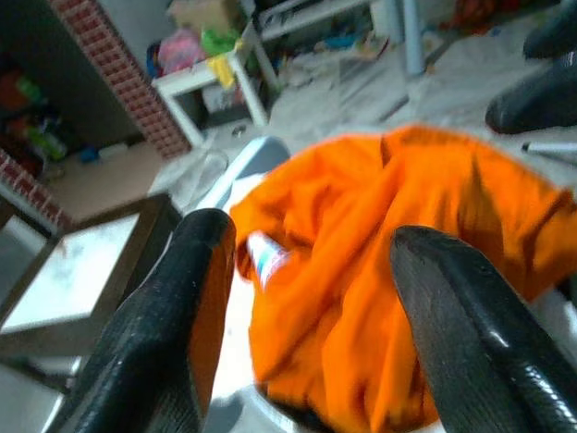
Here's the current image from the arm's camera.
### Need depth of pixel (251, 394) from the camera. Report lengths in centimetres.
roughly 32 centimetres

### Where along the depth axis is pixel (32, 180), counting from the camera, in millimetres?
roughly 1135 millimetres

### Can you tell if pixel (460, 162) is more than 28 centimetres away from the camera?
no

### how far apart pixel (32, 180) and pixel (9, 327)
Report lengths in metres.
roughly 0.49 metres

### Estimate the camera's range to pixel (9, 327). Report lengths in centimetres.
roughly 83 centimetres

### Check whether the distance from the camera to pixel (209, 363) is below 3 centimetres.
no

